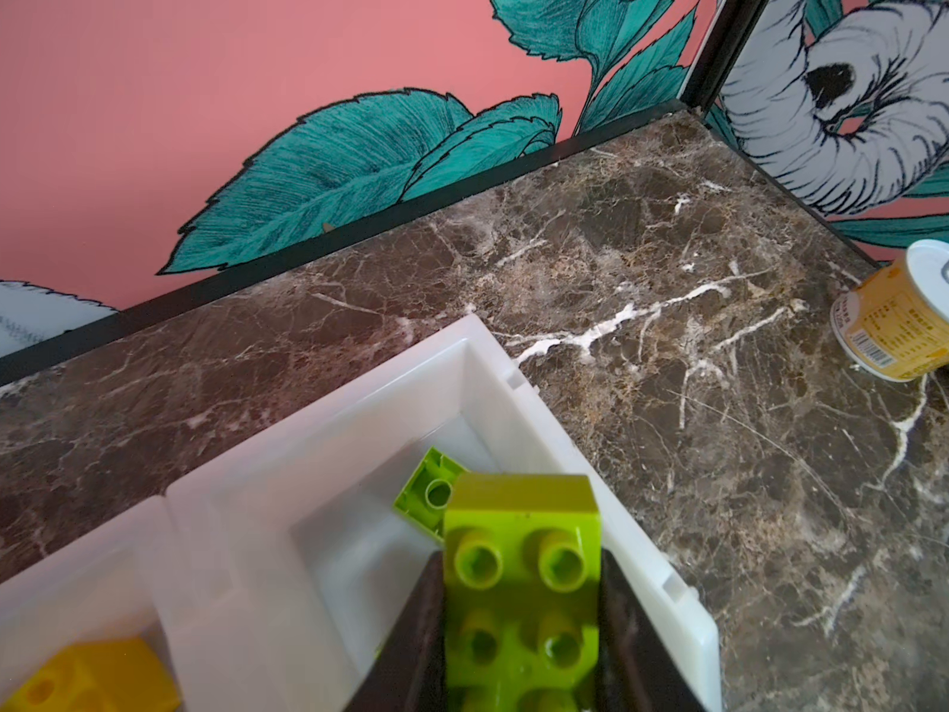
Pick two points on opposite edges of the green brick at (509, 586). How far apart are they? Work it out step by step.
Actual size ≈ 3.0 cm
Edges: (445, 586), (599, 586)
Apparent size = 599 − 445 = 154 px
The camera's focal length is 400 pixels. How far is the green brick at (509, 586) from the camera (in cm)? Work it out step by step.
Depth = focal length × actual size ÷ apparent size = 400 × 3.0 ÷ 154 = 7.8 cm
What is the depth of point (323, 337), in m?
0.244
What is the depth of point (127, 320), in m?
0.248
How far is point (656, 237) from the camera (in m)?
0.332
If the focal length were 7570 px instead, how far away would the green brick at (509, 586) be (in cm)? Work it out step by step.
Depth = focal length × actual size ÷ apparent size = 7570 × 3.0 ÷ 154 = 147.5 cm
